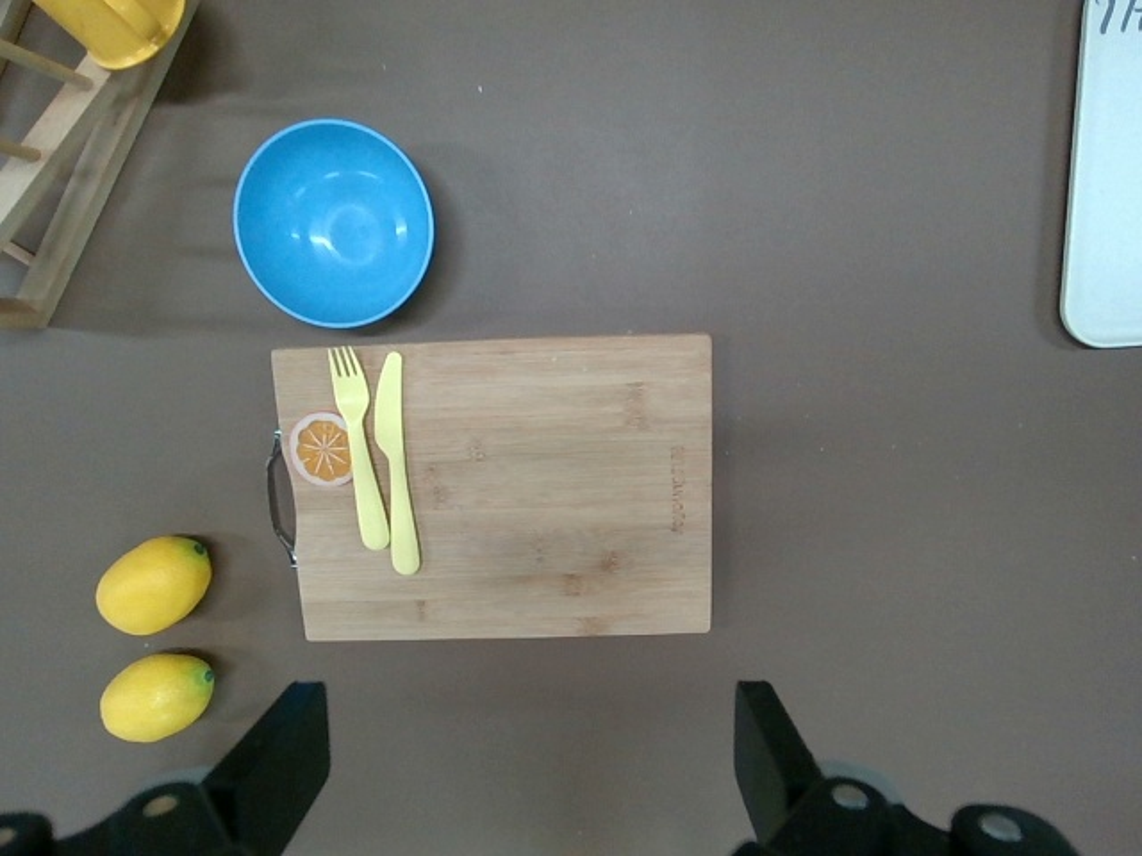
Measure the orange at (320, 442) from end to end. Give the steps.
Physical span ≈ 5.7 cm
Opposite edges: (320, 412), (320, 485)
Apparent span = 485 - 412 = 73 px
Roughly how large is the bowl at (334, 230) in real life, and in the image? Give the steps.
Physical span ≈ 13.4 cm
Opposite edges: (333, 120), (333, 327)
Apparent span = 327 - 120 = 207 px
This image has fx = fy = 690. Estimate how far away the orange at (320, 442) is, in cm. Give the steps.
Depth = focal length * physical span / apparent span = 690 * 5.7 / 73 = 53.9 cm
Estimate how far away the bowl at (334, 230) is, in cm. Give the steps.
Depth = focal length * physical span / apparent span = 690 * 13.4 / 207 = 44.7 cm
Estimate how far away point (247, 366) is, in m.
0.531
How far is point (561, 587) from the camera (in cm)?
54.8
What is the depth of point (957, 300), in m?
0.513
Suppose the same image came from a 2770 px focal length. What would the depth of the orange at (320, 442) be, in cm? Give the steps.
Depth = focal length * physical span / apparent span = 2770 * 5.7 / 73 = 216.3 cm
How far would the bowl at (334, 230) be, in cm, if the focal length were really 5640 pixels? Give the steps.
Depth = focal length * physical span / apparent span = 5640 * 13.4 / 207 = 365.1 cm
